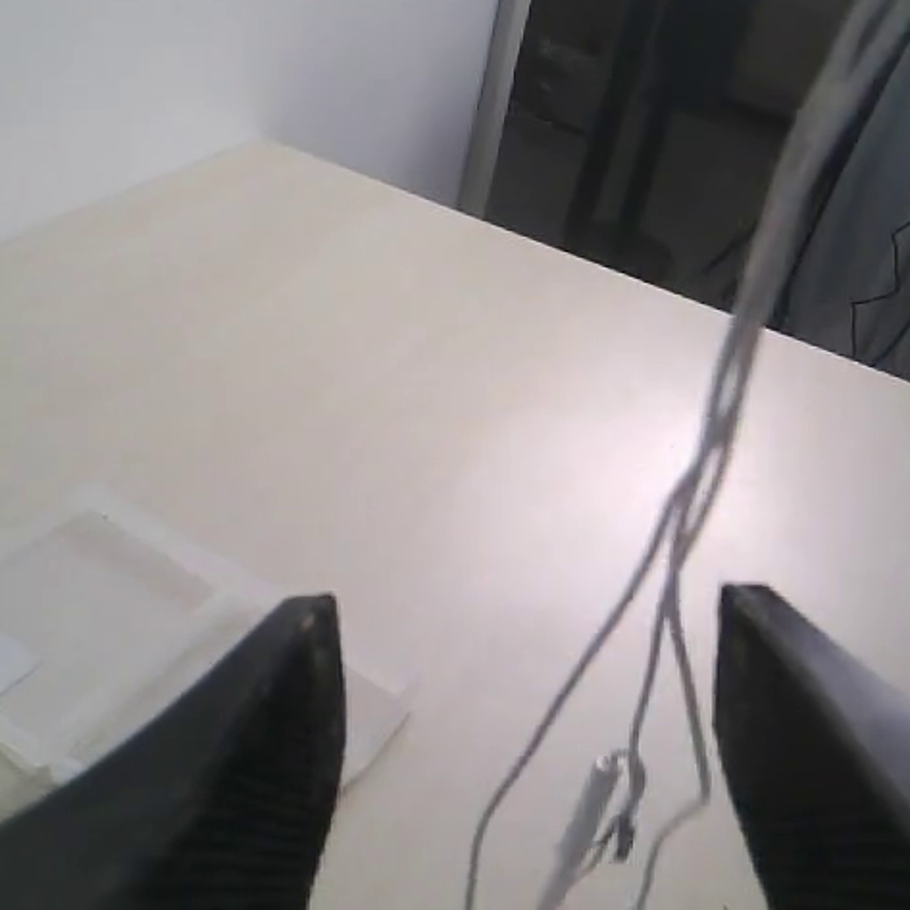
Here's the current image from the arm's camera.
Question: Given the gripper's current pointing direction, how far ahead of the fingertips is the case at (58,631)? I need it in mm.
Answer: 222 mm

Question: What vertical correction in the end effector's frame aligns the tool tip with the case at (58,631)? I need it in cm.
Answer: 14.5 cm down

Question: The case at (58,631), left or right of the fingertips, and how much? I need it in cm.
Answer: 18.2 cm to the left

